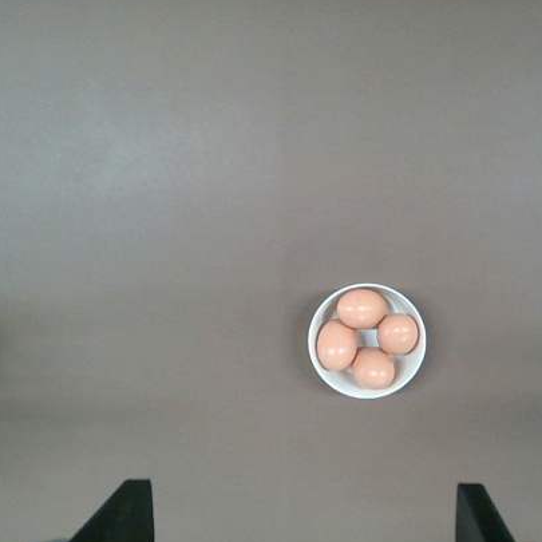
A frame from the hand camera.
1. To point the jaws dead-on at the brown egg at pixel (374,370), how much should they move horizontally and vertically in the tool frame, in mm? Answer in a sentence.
To center the brown egg at pixel (374,370) on the tool axis, the gripper moves 45 millimetres right and 46 millimetres down.
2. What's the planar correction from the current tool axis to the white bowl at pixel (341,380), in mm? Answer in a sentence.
To center the white bowl at pixel (341,380) on the tool axis, the gripper moves 13 millimetres right and 62 millimetres down.
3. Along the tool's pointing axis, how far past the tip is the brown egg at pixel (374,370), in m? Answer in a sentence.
Projected onto the approach axis, the distance from the fingertips to the brown egg at pixel (374,370) comes to 0.356 metres.
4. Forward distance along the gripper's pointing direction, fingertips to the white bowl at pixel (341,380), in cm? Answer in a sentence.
For the fingertips to be even with the white bowl at pixel (341,380), the arm must advance 37.4 centimetres.
